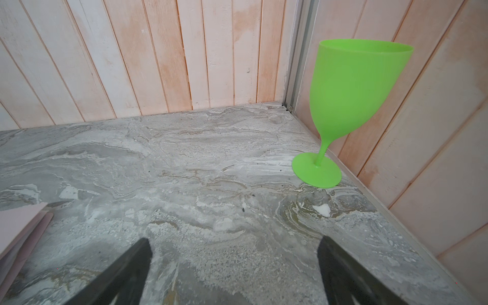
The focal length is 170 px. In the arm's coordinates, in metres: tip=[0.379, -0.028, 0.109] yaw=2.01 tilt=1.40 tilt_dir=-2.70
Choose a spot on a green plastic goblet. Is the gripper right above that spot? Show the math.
Green plastic goblet: pixel (354, 87)
Spot straight below the gripper: (234, 304)
Error right in the image: about 0.136 m
Error up in the image: about 0.138 m
Image right, in the arm's axes = (cos(yaw), sin(yaw)) = (cos(2.01), sin(2.01)) = (-0.425, 0.905)
Image up, in the arm's axes = (-sin(yaw), cos(yaw)) = (-0.905, -0.425)
Move = error right * image right + error up * image up = 0.136 * (-0.425, 0.905) + 0.138 * (-0.905, -0.425) = (-0.183, 0.064) m
New position = tip + move = (0.379, -0.028) + (-0.183, 0.064) = (0.196, 0.036) m
Length of the move = sqrt((-0.183)^2 + 0.064^2) = 0.194 m
Lined up (within 0.02 m)? 0.194 >= 0.02, so no
